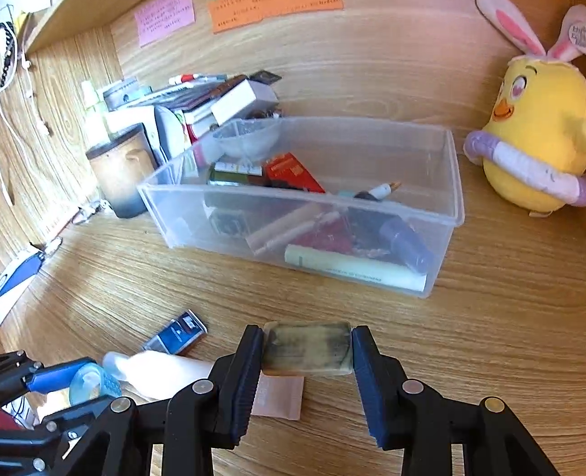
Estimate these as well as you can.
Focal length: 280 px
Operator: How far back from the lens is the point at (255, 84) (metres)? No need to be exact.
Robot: 0.35
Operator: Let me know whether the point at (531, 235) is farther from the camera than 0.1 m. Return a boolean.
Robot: True
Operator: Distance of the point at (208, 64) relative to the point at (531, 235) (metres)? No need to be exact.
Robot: 0.52
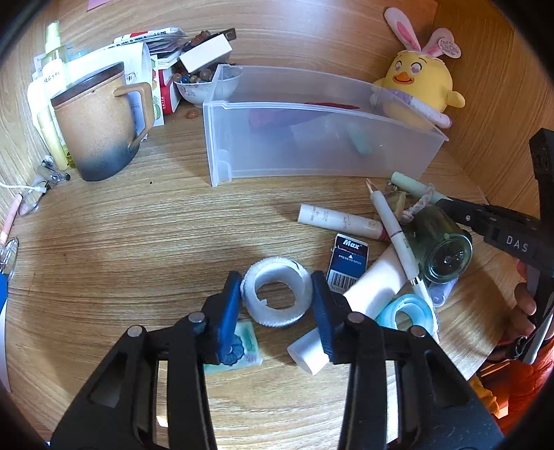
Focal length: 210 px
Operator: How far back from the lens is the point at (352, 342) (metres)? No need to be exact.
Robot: 0.07
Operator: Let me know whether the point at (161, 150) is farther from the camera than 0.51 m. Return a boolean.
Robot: False
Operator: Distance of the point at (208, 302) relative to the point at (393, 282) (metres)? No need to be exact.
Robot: 0.12
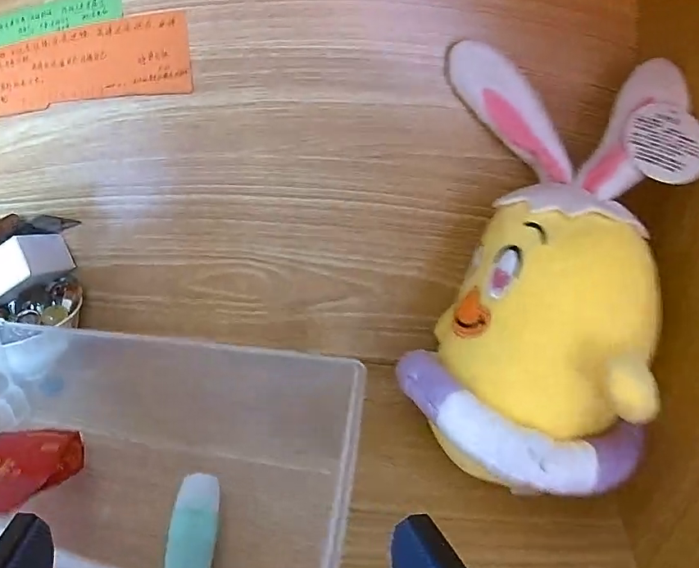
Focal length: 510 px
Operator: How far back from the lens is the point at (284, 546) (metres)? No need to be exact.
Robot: 0.24
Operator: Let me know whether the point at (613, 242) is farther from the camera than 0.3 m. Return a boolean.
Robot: False
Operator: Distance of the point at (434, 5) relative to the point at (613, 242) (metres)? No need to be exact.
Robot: 0.19
